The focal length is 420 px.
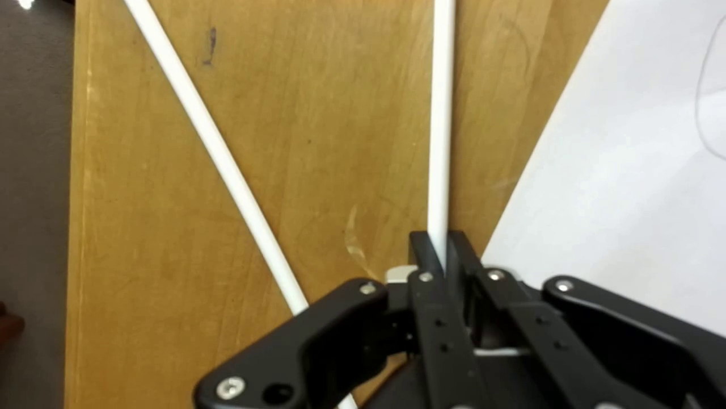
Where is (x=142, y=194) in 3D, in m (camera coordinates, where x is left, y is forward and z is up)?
(0.095, 0.177, 0.005)

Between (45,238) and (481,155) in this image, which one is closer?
(481,155)

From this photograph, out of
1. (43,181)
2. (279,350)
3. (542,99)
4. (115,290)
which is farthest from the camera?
(43,181)

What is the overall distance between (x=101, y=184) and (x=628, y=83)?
0.706 ft

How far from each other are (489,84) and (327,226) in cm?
8.6

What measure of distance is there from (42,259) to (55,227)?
0.095 metres

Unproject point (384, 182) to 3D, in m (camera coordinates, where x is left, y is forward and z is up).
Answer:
(-0.008, 0.170, 0.010)

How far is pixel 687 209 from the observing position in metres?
0.163

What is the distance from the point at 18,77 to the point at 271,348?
116.8 cm

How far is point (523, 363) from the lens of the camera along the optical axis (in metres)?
0.092

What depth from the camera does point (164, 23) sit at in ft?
0.535

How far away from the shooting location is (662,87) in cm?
15.5

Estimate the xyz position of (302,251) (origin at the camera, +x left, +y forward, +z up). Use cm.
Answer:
(2.7, 17.8, -1.9)

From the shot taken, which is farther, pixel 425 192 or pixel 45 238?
pixel 45 238

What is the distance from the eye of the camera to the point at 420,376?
84 millimetres

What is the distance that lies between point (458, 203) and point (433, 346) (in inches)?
3.55

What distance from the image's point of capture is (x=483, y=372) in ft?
0.290

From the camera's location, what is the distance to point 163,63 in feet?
0.542

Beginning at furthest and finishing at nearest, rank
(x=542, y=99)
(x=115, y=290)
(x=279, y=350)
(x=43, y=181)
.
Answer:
(x=43, y=181) > (x=115, y=290) > (x=542, y=99) > (x=279, y=350)

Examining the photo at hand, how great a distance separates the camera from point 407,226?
0.173 meters

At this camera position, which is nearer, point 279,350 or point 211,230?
point 279,350

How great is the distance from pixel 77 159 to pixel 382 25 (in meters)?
0.140

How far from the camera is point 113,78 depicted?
0.168 metres
